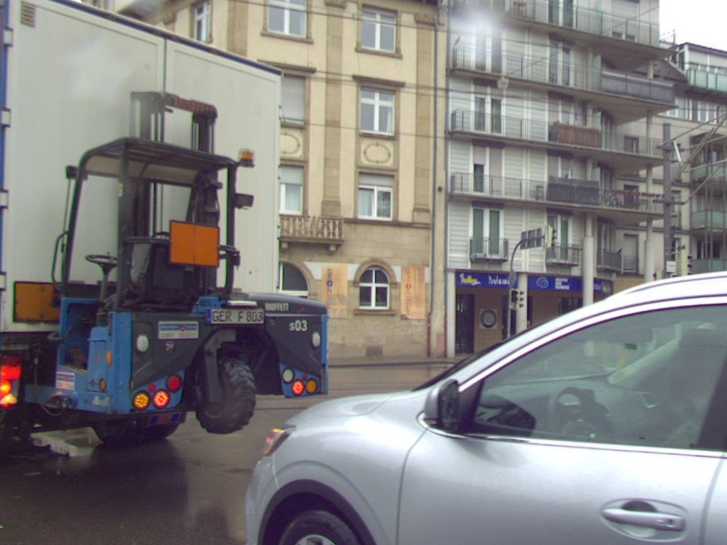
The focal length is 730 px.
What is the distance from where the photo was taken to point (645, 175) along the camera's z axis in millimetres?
40437

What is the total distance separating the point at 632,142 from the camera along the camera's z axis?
1597 inches

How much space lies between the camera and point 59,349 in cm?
565

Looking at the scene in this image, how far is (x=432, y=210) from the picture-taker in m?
31.7

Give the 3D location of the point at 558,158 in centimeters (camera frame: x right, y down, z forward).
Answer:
(943, -537, 3420)

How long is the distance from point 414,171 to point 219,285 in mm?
26445

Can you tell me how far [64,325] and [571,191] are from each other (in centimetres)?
3076

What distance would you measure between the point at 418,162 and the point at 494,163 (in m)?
3.90

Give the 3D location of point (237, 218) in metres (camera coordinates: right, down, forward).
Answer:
(-1.18, -0.49, 7.09)

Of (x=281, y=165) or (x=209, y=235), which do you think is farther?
(x=281, y=165)

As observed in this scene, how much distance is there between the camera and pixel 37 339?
5790 mm

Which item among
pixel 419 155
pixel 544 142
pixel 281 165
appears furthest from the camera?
pixel 544 142

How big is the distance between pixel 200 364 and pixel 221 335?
0.25 meters

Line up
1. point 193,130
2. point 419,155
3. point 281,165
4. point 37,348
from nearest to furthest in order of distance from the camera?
point 37,348 → point 193,130 → point 281,165 → point 419,155

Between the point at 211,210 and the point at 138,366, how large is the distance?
1.97 metres

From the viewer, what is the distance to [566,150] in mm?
33984

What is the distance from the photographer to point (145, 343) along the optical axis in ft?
16.9

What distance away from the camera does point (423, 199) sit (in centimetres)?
3152

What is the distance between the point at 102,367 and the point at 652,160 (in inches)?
1365

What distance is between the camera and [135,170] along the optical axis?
5935mm

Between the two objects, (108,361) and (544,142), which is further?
(544,142)

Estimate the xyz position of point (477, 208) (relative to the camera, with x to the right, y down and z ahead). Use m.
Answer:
(5.20, -2.84, 32.66)

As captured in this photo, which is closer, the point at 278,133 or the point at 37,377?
the point at 37,377
